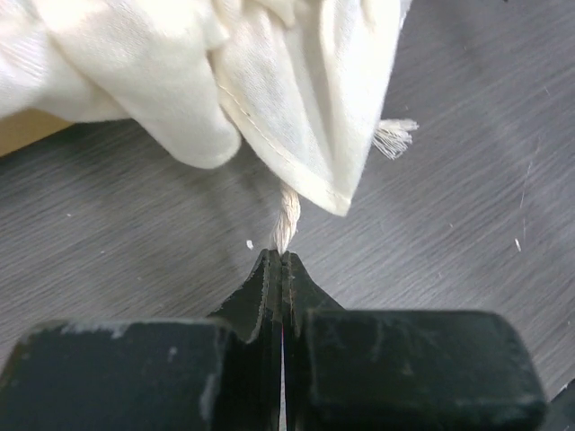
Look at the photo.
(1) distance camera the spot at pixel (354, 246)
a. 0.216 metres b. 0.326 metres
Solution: a.
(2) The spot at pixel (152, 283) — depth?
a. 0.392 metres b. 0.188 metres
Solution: b.
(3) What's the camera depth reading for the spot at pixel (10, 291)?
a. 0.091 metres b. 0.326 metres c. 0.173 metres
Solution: c.
